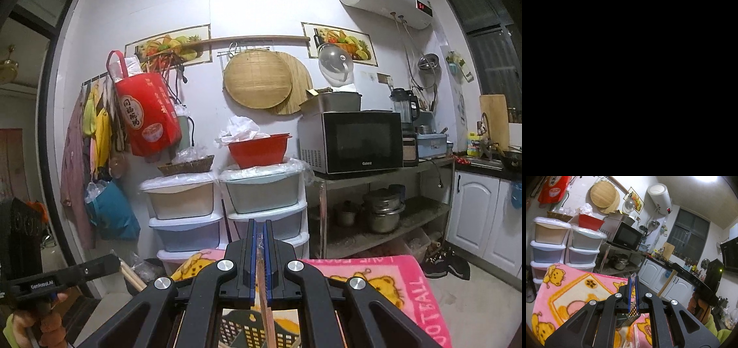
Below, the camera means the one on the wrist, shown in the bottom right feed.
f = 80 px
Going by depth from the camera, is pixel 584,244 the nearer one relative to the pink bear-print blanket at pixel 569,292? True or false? false
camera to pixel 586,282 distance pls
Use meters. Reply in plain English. In this image, the depth of pixel 586,282 is roughly 0.47 meters.
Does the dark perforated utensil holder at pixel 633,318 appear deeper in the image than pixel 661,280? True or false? false
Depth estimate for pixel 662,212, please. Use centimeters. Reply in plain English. The z-distance from the camera to pixel 662,212 is 171 centimeters.
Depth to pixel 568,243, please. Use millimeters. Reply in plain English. The depth of pixel 568,243 is 514 millimeters.
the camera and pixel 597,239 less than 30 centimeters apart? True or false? false
